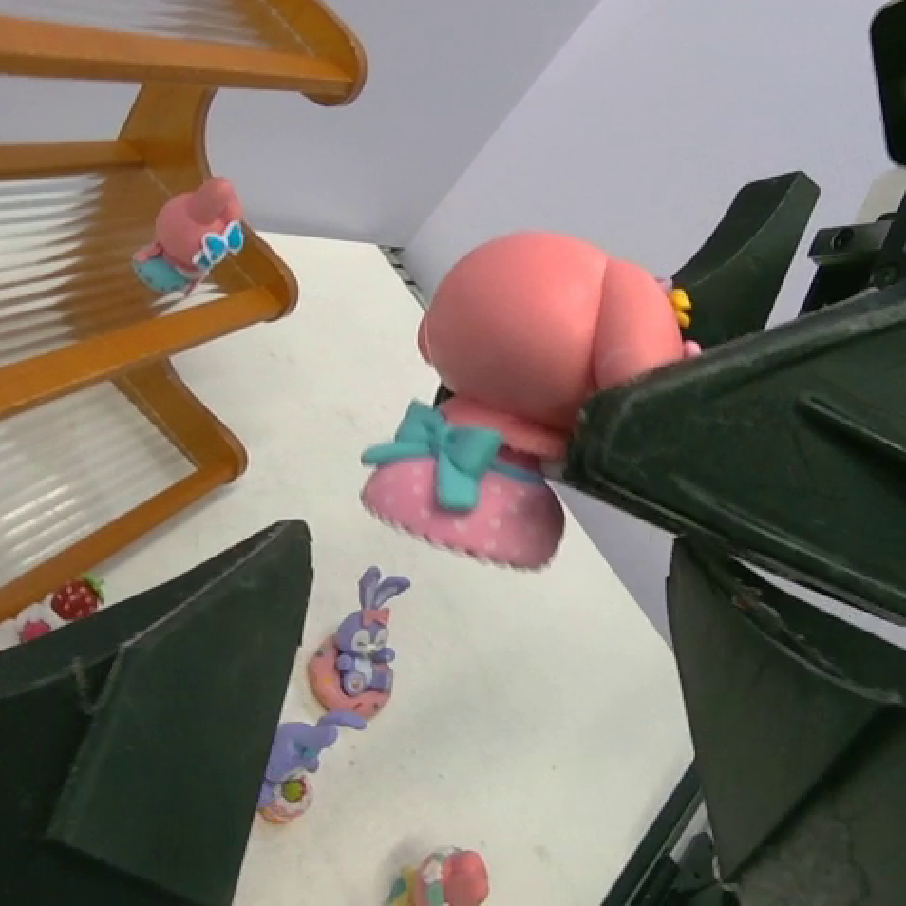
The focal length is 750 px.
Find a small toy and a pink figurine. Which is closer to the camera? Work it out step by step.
Small toy: at (200, 230), depth ≈ 38.4 cm
Pink figurine: at (542, 321), depth ≈ 11.9 cm
Comparison: 11.9 < 38.4
Answer: pink figurine
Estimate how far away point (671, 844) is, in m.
0.636
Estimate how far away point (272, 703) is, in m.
0.127
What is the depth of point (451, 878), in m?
0.421
